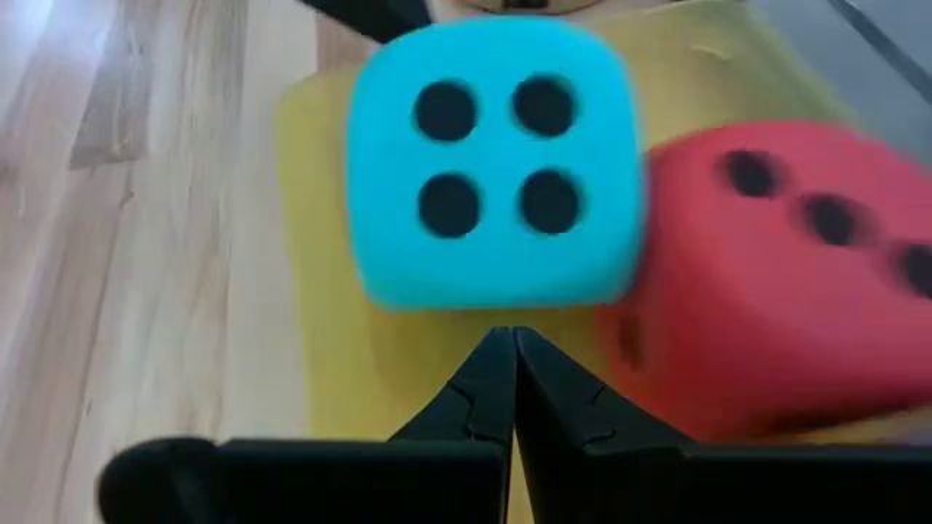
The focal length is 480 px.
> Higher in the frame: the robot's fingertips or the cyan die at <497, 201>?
The cyan die at <497, 201>
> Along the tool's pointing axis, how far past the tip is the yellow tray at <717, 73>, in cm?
18.7 cm
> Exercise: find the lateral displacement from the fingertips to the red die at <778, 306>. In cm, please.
5.8 cm right
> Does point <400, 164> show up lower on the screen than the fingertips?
No
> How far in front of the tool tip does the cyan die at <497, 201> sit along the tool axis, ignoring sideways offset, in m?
0.023 m
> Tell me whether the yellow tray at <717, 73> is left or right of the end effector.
Right
